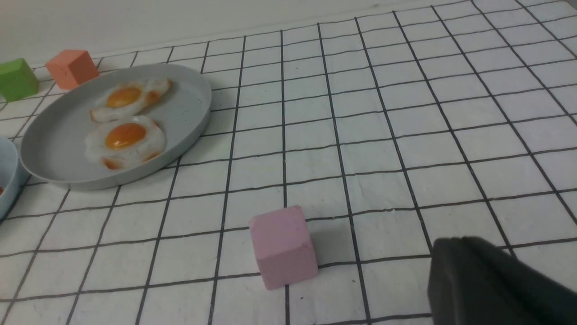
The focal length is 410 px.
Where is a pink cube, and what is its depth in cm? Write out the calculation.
Location: (283, 245)
Edge pixels: (272, 211), (293, 283)
Size in pixels = sqrt((293 - 272)^2 + (283 - 211)^2) = 75 px
Real size: about 4.8 cm
Depth = focal length * real size / size in pixels = 410 * 4.8 / 75 = 26.2 cm
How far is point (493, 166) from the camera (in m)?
0.313
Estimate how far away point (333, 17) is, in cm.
54.1
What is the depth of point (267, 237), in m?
0.249
